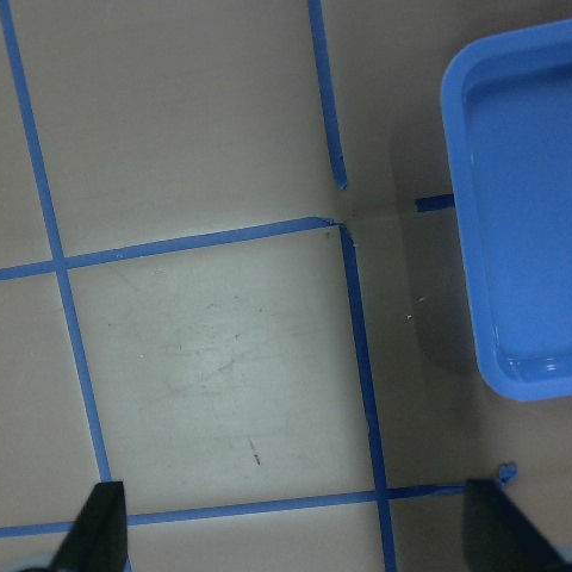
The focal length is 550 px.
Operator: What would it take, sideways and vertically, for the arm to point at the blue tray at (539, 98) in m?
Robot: Roughly 0.197 metres right and 0.169 metres up.
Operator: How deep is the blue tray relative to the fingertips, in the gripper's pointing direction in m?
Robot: The blue tray: 0.272 metres.
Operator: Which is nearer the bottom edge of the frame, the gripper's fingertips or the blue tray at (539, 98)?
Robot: The gripper's fingertips are closer to the bottom edge than the blue tray at (539, 98).
